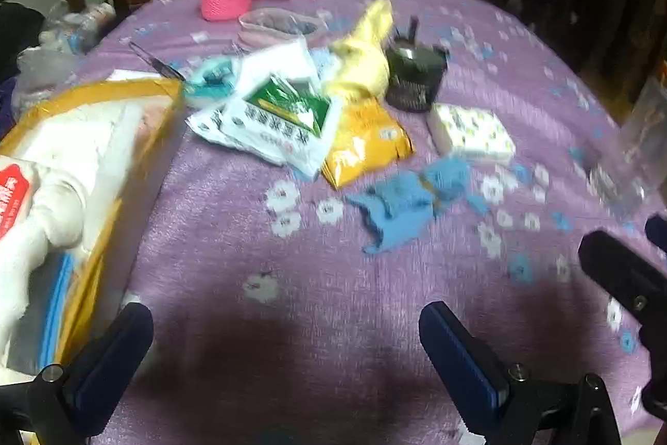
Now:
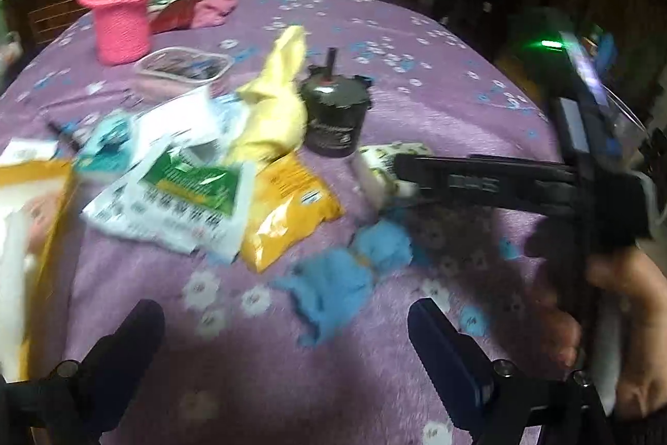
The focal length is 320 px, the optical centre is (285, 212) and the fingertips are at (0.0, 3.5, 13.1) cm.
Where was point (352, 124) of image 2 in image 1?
[429, 85]
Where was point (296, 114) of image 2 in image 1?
[381, 67]
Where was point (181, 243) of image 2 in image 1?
[272, 154]
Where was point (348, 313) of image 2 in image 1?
[410, 231]
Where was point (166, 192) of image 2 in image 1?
[263, 110]
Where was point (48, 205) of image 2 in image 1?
[155, 114]
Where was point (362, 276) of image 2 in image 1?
[426, 195]
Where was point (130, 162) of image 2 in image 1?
[231, 89]
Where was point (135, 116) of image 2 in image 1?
[237, 58]
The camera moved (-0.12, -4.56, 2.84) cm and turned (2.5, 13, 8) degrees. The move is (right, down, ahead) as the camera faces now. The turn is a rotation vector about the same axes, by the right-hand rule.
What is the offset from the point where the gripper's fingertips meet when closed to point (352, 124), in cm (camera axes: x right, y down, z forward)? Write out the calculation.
Same point in image 1: (429, 85)
Lens distortion: too large to triangulate
Depth ~ 24.9 cm
Right of the camera ~ 5.4 cm
Down from the camera ~ -7.2 cm
From the fingertips = (right, down, depth) - fingertips = (5.4, -7.2, 24.9) - (0.0, 3.5, 13.1) = (5.4, -10.7, 11.8) cm
Is that point where the fingertips would close? no
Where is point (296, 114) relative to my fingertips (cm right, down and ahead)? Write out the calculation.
Same point in image 1: (381, 67)
Lens distortion: too large to triangulate
Depth ~ 22.8 cm
Right of the camera ~ 0.8 cm
Down from the camera ~ -7.2 cm
From the fingertips = (right, down, depth) - fingertips = (0.8, -7.2, 22.8) - (0.0, 3.5, 13.1) = (0.8, -10.7, 9.7) cm
Is that point where the fingertips would close? no
